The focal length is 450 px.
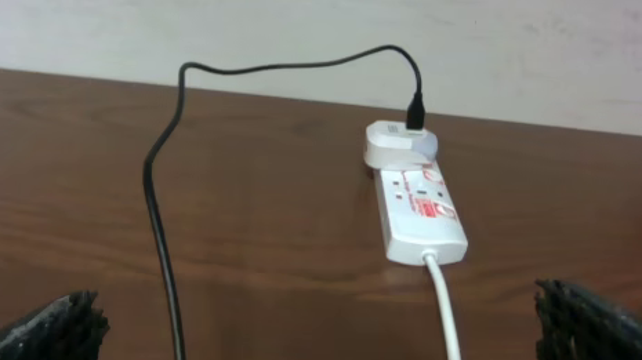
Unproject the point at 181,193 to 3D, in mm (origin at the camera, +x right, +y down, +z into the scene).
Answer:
(-127, 12, 404)

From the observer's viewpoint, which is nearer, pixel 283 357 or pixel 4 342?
pixel 4 342

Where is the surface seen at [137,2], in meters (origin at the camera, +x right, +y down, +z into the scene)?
(-0.228, -0.221, 0.540)

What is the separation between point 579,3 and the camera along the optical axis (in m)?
0.558

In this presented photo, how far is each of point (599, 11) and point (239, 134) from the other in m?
0.475

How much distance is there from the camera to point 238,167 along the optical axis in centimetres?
45.2

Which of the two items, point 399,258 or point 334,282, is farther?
point 399,258

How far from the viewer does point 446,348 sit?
0.961 feet

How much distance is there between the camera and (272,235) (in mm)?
369

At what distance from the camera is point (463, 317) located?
12.51 inches

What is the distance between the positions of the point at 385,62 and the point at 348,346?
40.4 centimetres

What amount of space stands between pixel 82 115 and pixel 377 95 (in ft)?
1.221

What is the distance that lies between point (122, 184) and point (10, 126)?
18.1 centimetres

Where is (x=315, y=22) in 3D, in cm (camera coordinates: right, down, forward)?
(-0.7, -19.8, 55.8)

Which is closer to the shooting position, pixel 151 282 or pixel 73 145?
pixel 151 282

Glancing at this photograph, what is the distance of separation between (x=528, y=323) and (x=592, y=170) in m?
0.290

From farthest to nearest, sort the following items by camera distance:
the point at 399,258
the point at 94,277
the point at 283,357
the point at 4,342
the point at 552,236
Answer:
the point at 552,236, the point at 399,258, the point at 94,277, the point at 283,357, the point at 4,342

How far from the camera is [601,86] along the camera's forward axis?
2.020 feet

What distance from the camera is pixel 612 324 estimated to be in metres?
0.077

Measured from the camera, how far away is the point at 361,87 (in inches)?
23.88

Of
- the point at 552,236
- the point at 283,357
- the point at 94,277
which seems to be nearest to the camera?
the point at 283,357

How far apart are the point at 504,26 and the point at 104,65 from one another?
52.5 cm

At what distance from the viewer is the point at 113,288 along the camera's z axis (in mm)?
305
